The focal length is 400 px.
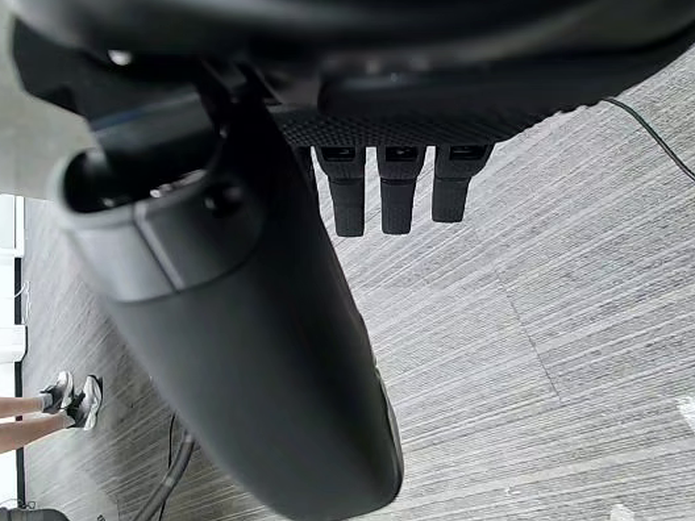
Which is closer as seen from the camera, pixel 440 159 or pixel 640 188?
pixel 440 159

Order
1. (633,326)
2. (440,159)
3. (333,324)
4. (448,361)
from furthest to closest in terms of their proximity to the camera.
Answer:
(448,361)
(633,326)
(440,159)
(333,324)

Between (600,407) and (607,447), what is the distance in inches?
2.18

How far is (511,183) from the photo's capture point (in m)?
0.668

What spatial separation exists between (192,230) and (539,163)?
69.9 cm

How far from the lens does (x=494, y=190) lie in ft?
2.259

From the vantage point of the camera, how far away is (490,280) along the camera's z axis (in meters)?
0.682

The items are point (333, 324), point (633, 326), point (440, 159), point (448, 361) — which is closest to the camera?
point (333, 324)

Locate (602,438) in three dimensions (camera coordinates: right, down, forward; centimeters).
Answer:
(36.4, 25.5, 54.7)

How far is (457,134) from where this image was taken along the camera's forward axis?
7.4 centimetres

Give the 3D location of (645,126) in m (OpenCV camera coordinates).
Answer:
(0.430, -0.193, 0.541)

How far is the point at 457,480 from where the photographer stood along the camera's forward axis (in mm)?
698

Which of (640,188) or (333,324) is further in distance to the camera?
(640,188)

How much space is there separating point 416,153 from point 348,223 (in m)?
0.046

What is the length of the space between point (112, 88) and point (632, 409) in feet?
2.222

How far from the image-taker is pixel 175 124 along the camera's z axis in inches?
1.93

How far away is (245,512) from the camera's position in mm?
1099

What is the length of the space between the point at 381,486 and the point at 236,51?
7.8cm

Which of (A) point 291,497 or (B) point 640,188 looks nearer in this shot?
(A) point 291,497

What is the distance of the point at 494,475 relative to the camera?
2.140 feet

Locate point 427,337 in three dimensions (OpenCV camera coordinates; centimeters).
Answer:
(15.4, 14.9, 76.1)

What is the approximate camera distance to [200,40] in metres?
0.045

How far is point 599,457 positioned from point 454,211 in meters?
0.591
